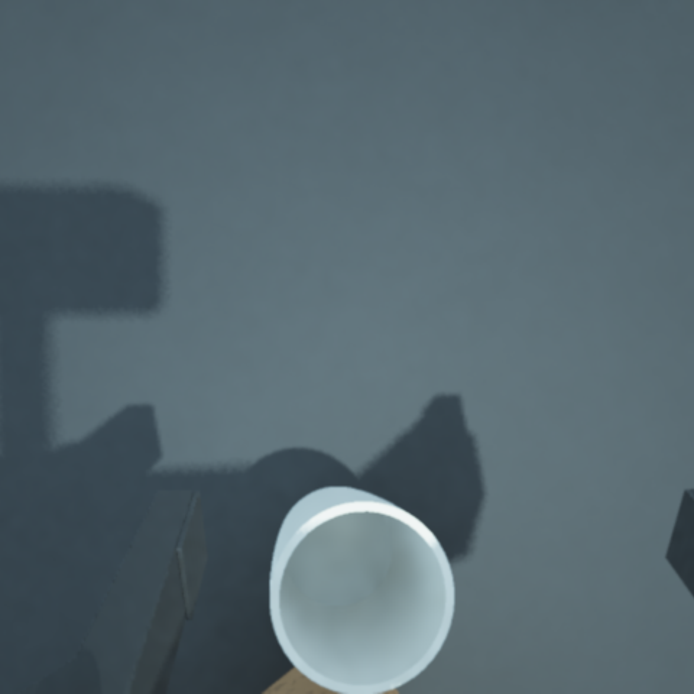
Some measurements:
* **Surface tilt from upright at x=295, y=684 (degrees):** 0
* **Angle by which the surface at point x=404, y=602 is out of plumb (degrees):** 4
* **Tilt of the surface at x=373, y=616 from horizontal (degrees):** 85
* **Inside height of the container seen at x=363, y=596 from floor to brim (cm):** 4.6
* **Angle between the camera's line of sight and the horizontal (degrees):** 80
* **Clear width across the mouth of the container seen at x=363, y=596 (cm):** 4.0
